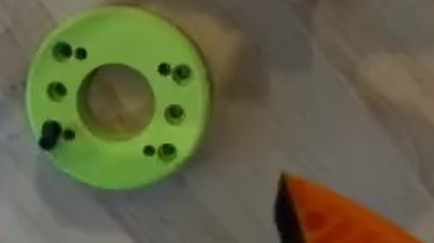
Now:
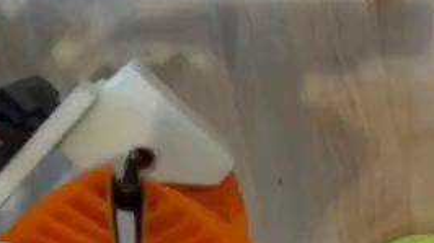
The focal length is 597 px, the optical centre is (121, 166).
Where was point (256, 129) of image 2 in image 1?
out of view
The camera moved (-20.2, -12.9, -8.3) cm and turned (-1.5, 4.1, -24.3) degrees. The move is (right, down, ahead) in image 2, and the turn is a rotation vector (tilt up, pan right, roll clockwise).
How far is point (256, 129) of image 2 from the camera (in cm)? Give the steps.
In image 1: out of view, so can't triangulate
Depth by eye ≈ 37.8 cm
